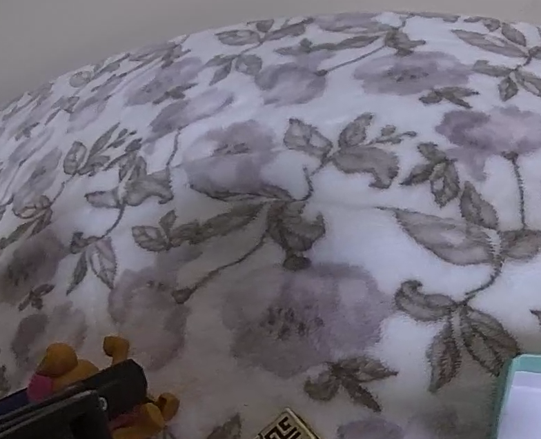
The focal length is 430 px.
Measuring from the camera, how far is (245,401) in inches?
6.48

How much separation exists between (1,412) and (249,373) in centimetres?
12.3

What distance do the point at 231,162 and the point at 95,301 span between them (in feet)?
0.358

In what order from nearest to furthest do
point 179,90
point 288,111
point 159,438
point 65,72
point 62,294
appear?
point 159,438
point 62,294
point 288,111
point 179,90
point 65,72

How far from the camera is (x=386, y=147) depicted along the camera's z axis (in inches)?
8.88

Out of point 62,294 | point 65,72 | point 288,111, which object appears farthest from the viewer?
point 65,72

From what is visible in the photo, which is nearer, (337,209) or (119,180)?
(337,209)

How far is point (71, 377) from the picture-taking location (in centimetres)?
16.3

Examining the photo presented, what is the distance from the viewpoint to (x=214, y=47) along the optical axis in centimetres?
37.5

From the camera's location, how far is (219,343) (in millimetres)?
185

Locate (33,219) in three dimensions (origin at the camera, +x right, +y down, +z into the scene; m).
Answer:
(-0.192, -0.014, 0.308)

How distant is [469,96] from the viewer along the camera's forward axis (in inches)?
9.48

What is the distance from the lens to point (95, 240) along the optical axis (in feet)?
0.839

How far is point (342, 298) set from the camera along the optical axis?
0.588 feet

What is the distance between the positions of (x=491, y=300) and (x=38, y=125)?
1.534 ft

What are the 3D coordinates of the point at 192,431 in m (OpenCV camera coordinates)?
(-0.036, 0.087, 0.164)

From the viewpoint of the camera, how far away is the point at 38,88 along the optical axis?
1.686 feet

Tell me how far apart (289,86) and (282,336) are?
186 millimetres

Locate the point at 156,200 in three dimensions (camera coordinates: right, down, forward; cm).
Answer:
(-6.9, -1.5, 25.6)

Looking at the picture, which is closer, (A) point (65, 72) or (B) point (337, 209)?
(B) point (337, 209)

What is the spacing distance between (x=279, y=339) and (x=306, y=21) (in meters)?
0.295

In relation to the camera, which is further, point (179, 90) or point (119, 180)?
point (179, 90)

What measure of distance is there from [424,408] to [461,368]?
2.2 centimetres
